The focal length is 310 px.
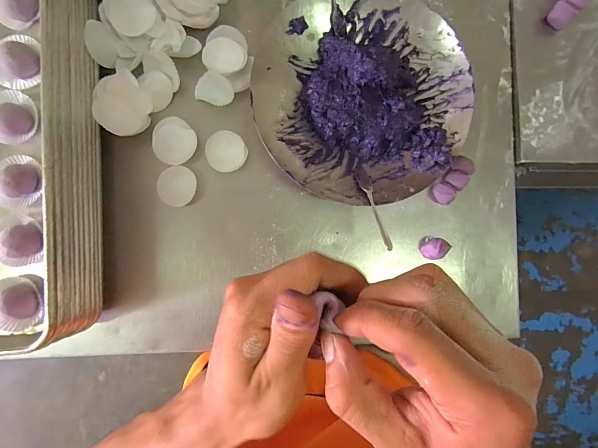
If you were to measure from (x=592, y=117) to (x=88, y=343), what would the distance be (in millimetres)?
861

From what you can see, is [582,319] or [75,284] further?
[582,319]

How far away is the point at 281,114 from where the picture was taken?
0.451m

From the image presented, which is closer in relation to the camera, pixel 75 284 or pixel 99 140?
pixel 75 284

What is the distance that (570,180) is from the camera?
1312mm

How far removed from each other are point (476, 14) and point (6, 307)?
776mm

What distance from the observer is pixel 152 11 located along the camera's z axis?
440 mm

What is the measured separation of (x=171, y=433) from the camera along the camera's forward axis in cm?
19.2

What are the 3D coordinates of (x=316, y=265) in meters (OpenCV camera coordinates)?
(0.009, 0.021, 0.158)

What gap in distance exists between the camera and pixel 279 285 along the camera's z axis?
155 millimetres

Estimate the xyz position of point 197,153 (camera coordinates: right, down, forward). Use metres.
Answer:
(-0.151, -0.105, 0.464)

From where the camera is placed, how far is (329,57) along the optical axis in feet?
1.485

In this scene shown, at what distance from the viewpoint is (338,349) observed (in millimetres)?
146

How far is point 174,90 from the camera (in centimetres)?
47.3

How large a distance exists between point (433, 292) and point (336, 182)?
0.324 m

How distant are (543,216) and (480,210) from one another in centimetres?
123.5

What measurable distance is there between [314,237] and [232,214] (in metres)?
0.131

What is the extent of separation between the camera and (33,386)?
1.297 metres

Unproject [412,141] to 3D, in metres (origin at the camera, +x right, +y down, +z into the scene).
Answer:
(0.170, -0.124, 0.460)

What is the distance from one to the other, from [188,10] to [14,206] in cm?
34.7

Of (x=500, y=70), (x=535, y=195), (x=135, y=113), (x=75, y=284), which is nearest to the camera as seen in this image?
(x=75, y=284)

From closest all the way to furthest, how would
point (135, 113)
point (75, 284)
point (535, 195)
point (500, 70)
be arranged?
1. point (75, 284)
2. point (135, 113)
3. point (500, 70)
4. point (535, 195)
